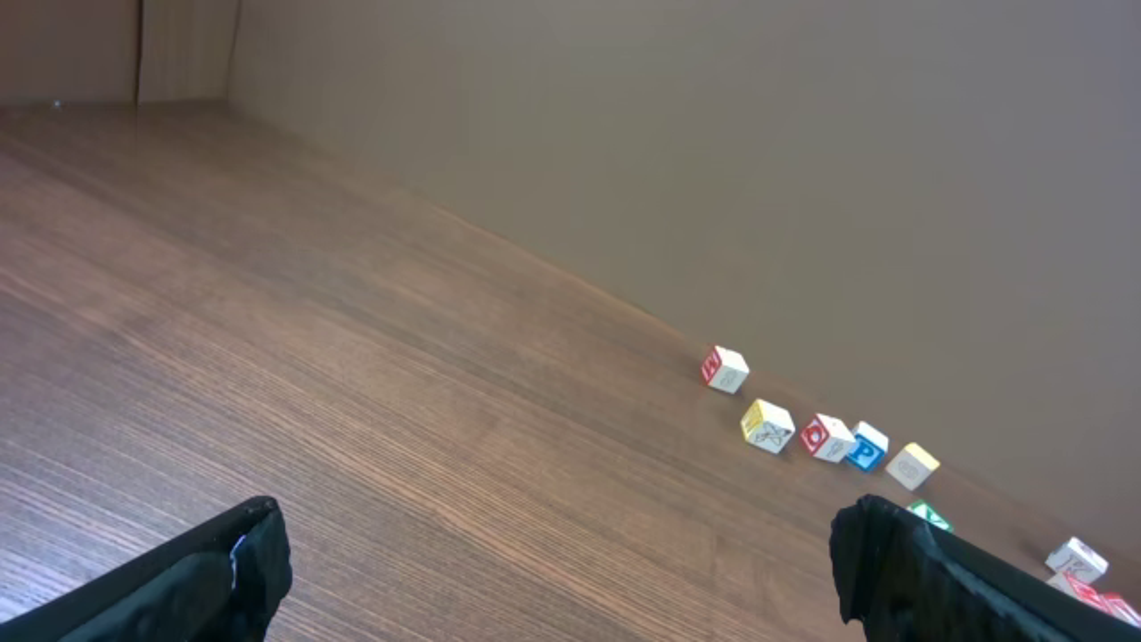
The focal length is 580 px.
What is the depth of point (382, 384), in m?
0.367
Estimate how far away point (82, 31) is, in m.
0.485
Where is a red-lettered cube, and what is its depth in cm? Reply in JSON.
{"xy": [722, 366], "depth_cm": 53.8}
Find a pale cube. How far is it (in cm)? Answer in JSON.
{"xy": [767, 421], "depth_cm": 48.2}
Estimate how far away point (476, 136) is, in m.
0.602
